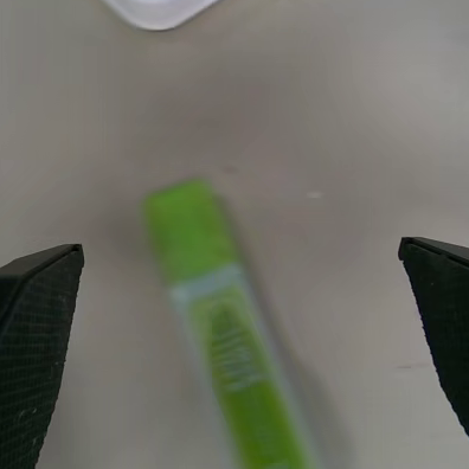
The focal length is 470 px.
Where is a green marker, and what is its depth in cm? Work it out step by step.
Position in the image: (210, 293)
Edges: (199, 363), (264, 337)
Size in pixels = √((264 − 199)² + (363 − 337)²) = 70 px
Real size ≈ 2.3 cm
Depth = focal length × real size ÷ size in pixels = 470 × 2.3 ÷ 70 = 15.4 cm
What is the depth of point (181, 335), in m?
0.154
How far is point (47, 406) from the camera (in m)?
0.078
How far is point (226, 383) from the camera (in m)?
0.148
